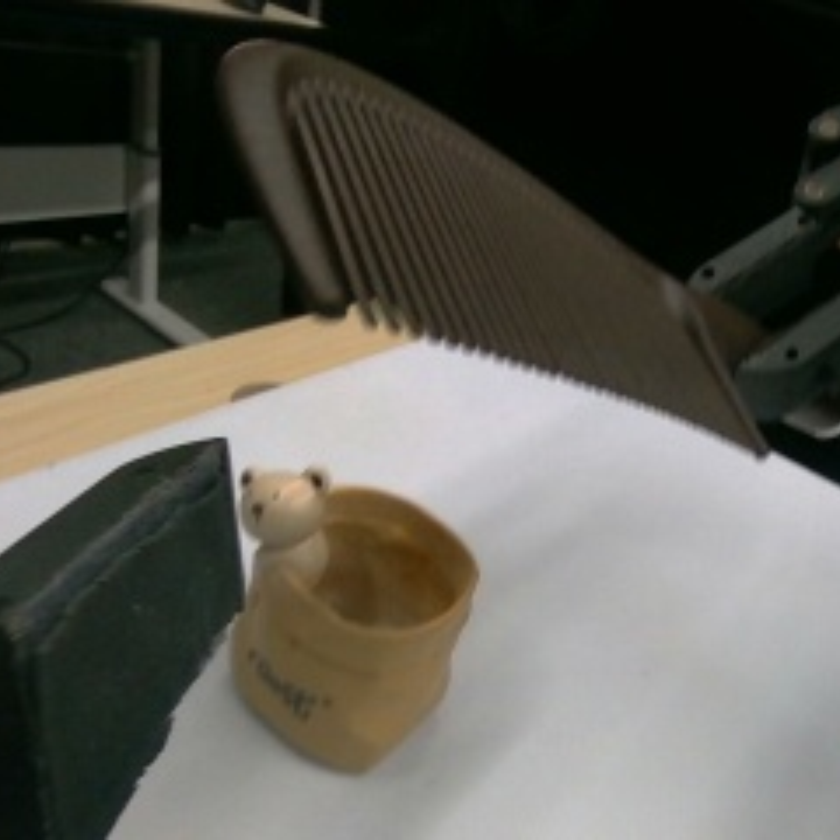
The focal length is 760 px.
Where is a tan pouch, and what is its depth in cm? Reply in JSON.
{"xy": [341, 642], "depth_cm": 24.4}
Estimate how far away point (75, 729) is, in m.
0.06
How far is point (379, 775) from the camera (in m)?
0.28
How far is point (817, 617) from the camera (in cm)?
42.8
